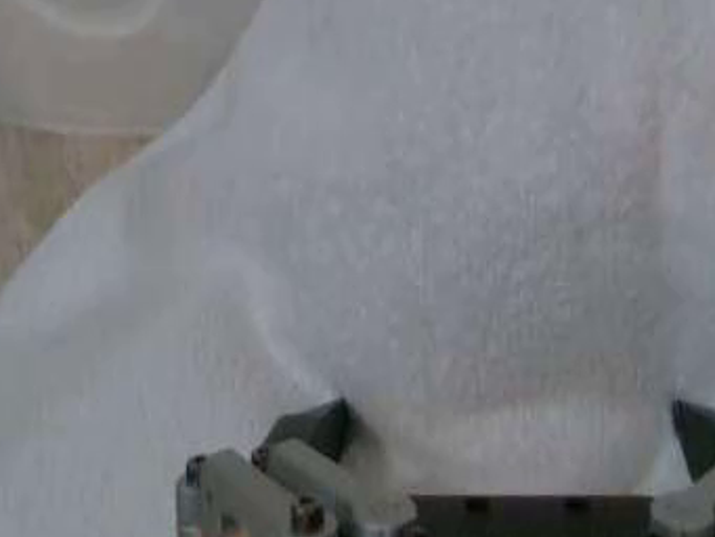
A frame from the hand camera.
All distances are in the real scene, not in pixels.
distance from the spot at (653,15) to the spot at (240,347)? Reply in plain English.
The direct distance between the spot at (653,15) and the spot at (240,347) works out to 151 millimetres.
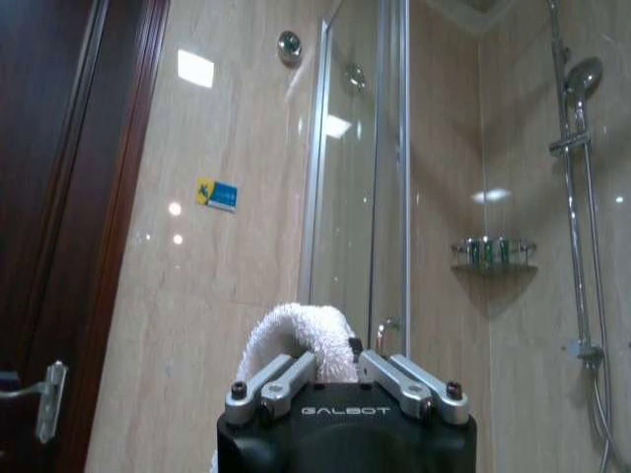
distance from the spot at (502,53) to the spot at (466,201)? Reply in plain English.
The direct distance between the spot at (502,53) and the spot at (466,201) works out to 546 millimetres.
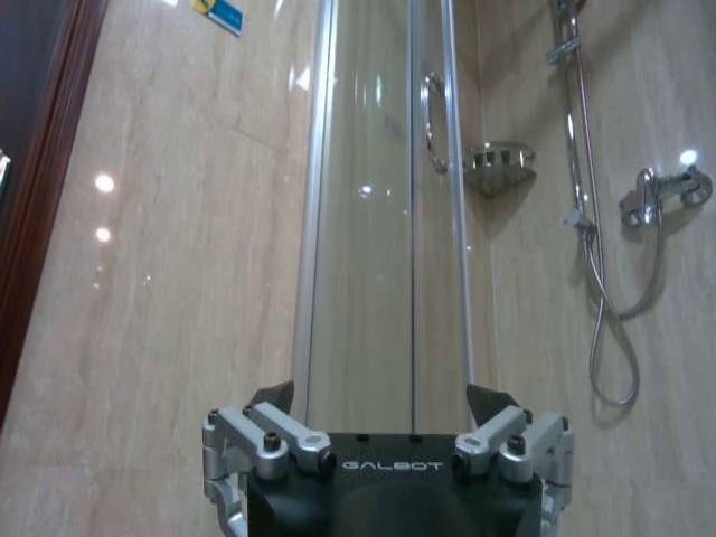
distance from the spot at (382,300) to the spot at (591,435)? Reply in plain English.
The direct distance between the spot at (382,300) and the spot at (591,435) works out to 811 millimetres.
